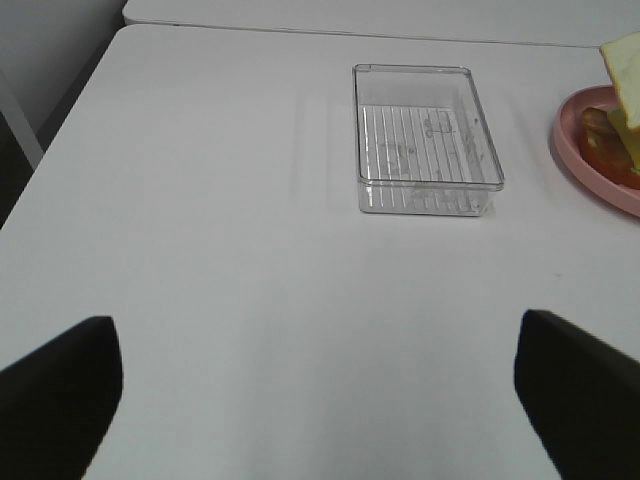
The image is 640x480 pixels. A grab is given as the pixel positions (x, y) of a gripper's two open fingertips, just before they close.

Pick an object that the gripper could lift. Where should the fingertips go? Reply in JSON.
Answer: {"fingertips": [[448, 141], [497, 142]]}

